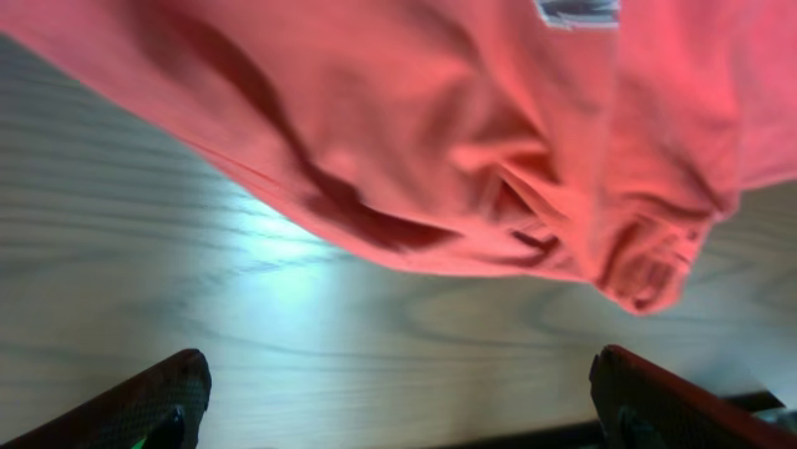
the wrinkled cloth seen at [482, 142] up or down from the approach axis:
up
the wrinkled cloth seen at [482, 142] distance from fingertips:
11.5 centimeters
